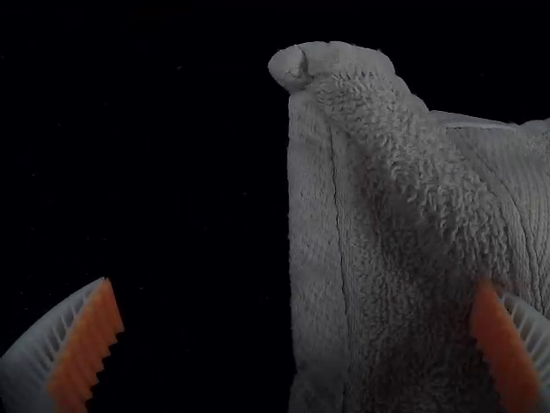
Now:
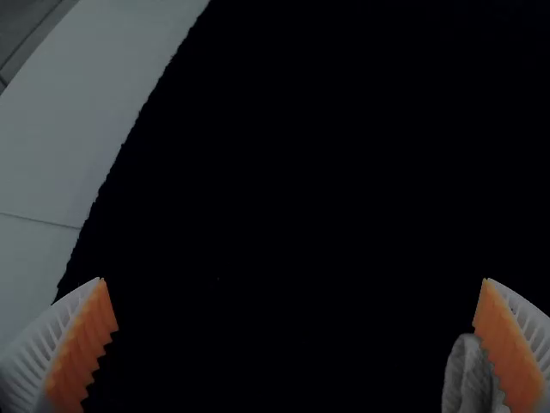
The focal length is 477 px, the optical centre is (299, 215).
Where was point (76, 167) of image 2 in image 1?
out of view
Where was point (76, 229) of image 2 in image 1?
out of view
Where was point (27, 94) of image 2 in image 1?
out of view
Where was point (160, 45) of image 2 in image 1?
out of view
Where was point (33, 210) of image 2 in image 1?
out of view
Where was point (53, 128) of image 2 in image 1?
out of view
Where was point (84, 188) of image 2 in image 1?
out of view
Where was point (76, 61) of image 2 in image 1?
out of view
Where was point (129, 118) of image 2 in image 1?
out of view
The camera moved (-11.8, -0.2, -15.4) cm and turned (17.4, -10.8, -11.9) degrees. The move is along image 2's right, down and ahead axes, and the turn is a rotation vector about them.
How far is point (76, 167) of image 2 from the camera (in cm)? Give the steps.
Match in image 1: out of view, so can't triangulate
Estimated depth ≈ 33.7 cm
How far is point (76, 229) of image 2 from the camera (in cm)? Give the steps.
Match in image 1: out of view, so can't triangulate
Estimated depth ≈ 30.5 cm
